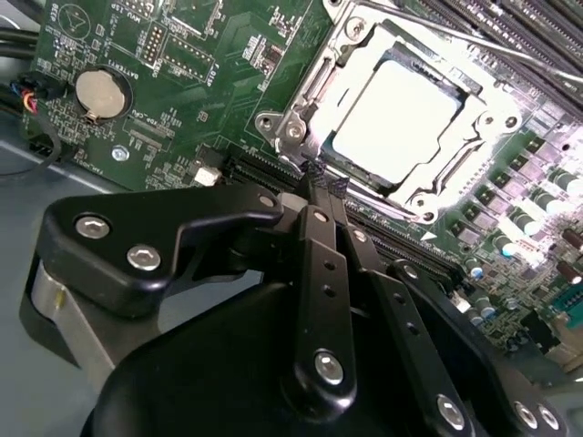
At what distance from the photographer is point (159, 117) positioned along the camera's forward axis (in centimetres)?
16.0

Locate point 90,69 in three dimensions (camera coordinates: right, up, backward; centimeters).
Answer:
(-8.1, 6.0, -14.5)

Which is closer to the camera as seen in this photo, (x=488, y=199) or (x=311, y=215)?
(x=311, y=215)

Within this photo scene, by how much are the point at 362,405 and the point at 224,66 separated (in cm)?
13.4

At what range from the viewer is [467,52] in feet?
0.47

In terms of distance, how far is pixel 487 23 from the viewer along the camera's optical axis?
13.9cm

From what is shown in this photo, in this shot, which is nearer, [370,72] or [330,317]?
[330,317]

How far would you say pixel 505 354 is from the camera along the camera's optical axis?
0.756 feet

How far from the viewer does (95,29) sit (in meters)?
0.14

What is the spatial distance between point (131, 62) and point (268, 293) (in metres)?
0.12

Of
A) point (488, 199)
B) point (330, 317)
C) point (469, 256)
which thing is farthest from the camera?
point (469, 256)

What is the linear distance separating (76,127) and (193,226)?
0.11m

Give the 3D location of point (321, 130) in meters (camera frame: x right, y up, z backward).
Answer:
(0.013, 0.037, -0.155)

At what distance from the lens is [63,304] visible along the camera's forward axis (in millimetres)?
72

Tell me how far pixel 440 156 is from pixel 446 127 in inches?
0.50

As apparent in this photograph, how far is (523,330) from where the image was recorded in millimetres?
222

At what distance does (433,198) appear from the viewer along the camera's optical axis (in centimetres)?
17.3
